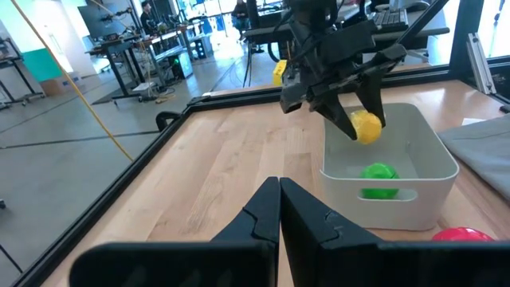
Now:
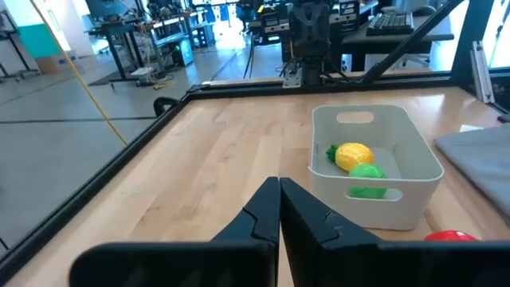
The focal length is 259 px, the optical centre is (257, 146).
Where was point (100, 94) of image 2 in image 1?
[103, 112]
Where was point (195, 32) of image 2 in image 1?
[193, 44]
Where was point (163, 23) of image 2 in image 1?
[161, 38]
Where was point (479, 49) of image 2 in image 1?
[475, 40]
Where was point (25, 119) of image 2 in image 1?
[33, 142]
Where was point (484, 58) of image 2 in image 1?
[481, 49]
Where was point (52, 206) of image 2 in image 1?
[63, 226]
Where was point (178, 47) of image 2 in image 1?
[177, 60]
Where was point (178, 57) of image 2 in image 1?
[178, 70]
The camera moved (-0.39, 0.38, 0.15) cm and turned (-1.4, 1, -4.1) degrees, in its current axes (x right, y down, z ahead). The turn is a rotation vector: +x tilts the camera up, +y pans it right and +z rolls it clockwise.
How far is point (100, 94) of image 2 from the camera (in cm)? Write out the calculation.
Same point in image 1: (103, 112)
Lens distortion: small
With the camera's turn undone = (103, 112) rotated by (1.4, -1, 4.1) degrees = (99, 94)
Shift in x = 99 − 100 = -1 px, too small to triangulate
Depth ≈ 396.6 cm
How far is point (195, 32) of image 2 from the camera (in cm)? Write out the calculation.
Same point in image 1: (193, 44)
Lens distortion: small
With the camera's turn undone = (193, 44) rotated by (1.4, -1, 4.1) degrees = (195, 32)
Shift in x = 195 − 195 = 0 px, too small to triangulate
Depth ≈ 491.6 cm
